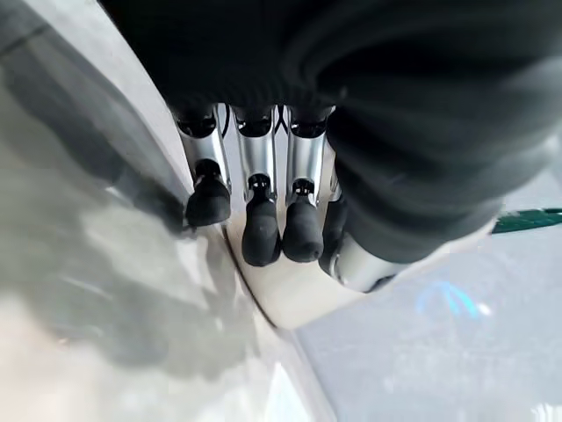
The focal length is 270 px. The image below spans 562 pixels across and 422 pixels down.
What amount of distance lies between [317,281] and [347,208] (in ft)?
0.214

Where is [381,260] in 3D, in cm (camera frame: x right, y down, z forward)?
(2.9, 1.0, 8.4)

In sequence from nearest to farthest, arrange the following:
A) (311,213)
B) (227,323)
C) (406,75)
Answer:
(406,75) → (227,323) → (311,213)

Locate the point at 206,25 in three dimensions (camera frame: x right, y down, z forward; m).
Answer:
(-0.012, -0.031, 0.042)

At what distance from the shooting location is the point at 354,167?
0.059 meters

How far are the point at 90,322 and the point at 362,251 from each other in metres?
0.071

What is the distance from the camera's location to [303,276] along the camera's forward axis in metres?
0.137

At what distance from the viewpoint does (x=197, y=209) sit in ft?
0.290

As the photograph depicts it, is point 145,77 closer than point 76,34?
No

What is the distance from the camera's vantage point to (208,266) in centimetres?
10.3

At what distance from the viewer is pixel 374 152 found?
5.2 cm

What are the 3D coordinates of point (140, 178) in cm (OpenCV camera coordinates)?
(-3.9, -1.3, 7.3)

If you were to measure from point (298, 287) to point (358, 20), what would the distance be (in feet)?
0.377

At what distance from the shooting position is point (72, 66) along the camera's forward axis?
0.068 meters

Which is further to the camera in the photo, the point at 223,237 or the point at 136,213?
the point at 223,237

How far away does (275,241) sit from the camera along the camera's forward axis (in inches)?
4.38

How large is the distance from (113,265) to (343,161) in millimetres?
53

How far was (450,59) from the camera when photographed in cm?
3.4

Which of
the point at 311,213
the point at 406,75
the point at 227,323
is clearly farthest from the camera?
the point at 311,213

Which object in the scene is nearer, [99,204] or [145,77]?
[99,204]

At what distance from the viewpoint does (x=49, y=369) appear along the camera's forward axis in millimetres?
31

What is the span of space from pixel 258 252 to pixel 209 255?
0.071 feet

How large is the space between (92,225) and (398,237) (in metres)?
0.067
